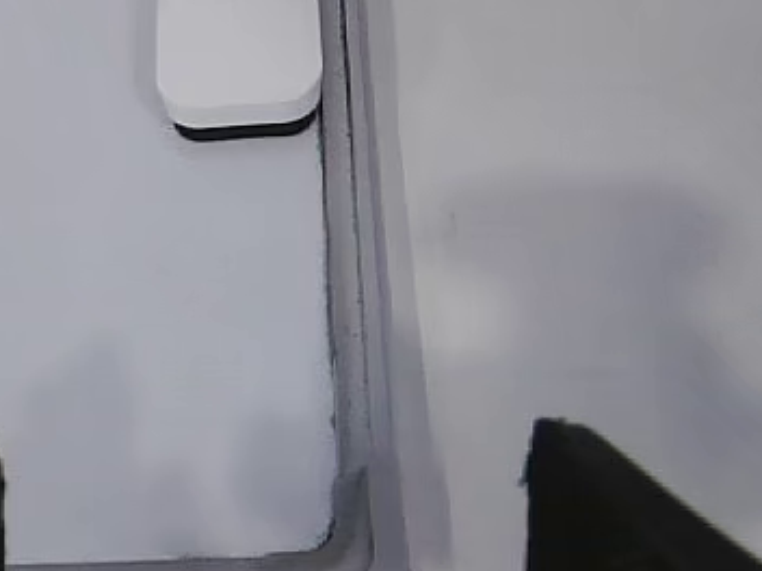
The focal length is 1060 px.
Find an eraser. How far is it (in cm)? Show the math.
Location: (239, 7)
Edge pixels: (155, 16), (320, 8)
Span in pixels = √((320 - 155)² + (16 - 8)²) = 165 px
Real span ≈ 6.2 cm
Distance from the camera = focal length · real span / span in pixels = 1060 · 6.2 / 165 = 39.8 cm
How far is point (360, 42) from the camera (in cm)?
43.7
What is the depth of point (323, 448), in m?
0.326
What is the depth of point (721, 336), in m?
0.348
